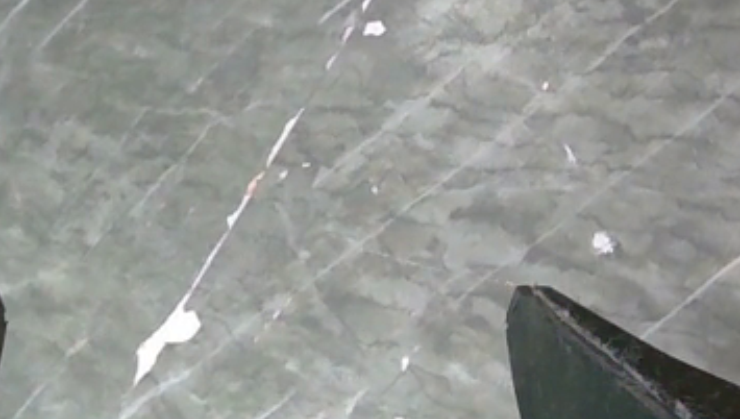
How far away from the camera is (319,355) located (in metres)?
0.293

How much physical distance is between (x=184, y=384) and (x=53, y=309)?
0.234ft

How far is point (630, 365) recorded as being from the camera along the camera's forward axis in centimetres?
10.7

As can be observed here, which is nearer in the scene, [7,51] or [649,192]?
[649,192]

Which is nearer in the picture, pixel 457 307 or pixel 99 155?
pixel 457 307

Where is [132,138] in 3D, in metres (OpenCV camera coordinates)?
(-0.095, -0.028, 0.354)

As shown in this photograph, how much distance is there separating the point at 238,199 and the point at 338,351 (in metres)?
0.070

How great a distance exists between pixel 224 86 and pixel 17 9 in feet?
0.436

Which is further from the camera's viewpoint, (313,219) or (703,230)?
(313,219)

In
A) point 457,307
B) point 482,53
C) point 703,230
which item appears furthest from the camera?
point 482,53

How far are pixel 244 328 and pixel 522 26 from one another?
13.6cm

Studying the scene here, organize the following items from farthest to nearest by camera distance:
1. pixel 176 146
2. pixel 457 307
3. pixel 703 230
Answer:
1. pixel 176 146
2. pixel 457 307
3. pixel 703 230

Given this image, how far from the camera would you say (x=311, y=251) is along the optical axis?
30.6 centimetres

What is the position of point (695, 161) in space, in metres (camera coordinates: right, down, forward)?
(0.091, -0.014, 0.264)

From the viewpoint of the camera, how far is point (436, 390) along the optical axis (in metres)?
0.275

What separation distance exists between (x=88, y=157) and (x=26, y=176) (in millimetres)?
34

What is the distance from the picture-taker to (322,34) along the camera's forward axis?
0.330 meters

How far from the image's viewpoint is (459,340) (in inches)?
10.89

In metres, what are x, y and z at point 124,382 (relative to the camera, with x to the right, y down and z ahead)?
(-0.089, 0.062, 0.321)

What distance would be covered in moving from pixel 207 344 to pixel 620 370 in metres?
0.225

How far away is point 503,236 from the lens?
281 millimetres

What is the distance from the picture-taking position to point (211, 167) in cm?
33.3

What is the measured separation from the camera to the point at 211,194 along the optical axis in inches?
12.97
